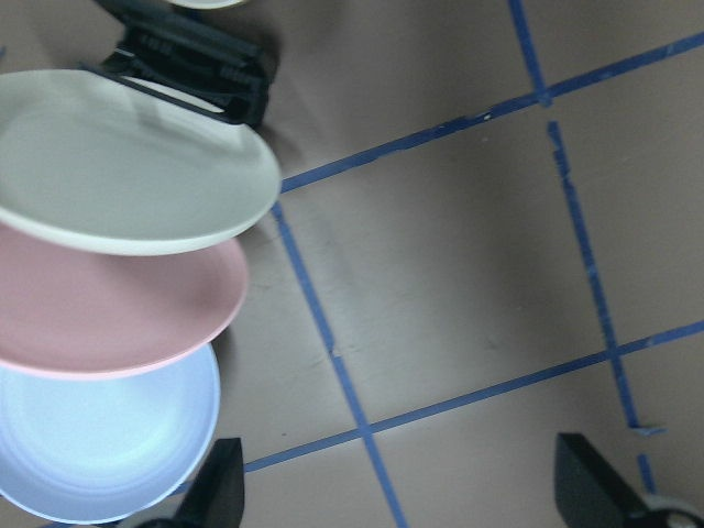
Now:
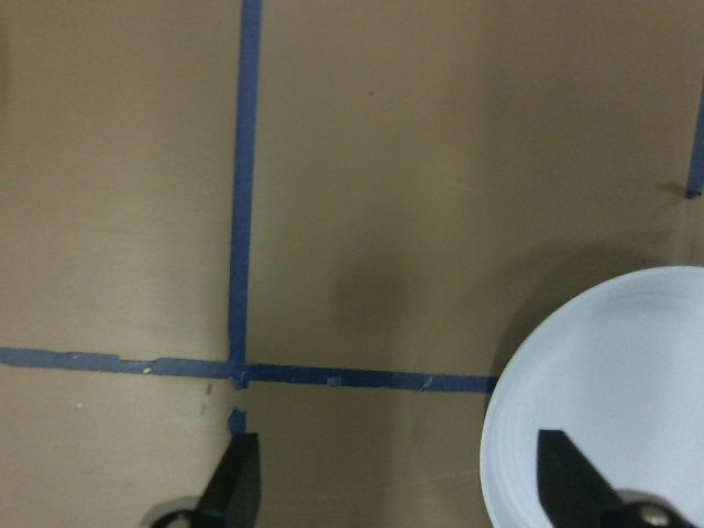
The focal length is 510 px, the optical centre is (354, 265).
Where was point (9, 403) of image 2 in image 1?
[411, 174]
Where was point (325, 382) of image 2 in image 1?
[600, 79]
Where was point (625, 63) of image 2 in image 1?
out of view
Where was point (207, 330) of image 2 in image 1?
[515, 75]
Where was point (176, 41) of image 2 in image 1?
out of view
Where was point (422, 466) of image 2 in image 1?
[682, 112]
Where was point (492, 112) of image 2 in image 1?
out of view
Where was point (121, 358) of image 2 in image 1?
[468, 115]
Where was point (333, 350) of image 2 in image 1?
[599, 54]
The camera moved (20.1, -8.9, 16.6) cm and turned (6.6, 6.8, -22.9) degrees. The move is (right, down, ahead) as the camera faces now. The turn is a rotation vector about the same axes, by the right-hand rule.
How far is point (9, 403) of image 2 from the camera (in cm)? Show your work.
Same point in image 1: (411, 174)
Lens distortion: small
With the camera's turn undone = (411, 174) rotated by (-6.6, -6.8, 22.9) degrees = (370, 250)
Parallax in x = 370 − 9 = 361 px
Pixels from centre = 370 − 354 = 16 px
Depth = (focal length × move right − pixels from centre × move ahead) / parallax = (510 × 20.1 − 16 × 16.6) / 361 = (10251 − 265.6) / 361 = 9985.4 / 361 = 27.7 cm
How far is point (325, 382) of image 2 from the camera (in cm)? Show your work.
Same point in image 1: (600, 79)
Lens distortion: small
With the camera's turn undone = (600, 79) rotated by (-6.6, -6.8, 22.9) degrees = (563, 239)
Parallax in x = 563 − 325 = 238 px
Pixels from centre = 563 − 354 = 209 px
Depth = (focal length × move right − pixels from centre × move ahead) / parallax = (510 × 20.1 − 209 × 16.6) / 238 = (10251 − 3469.4) / 238 = 6781.6 / 238 = 28.5 cm
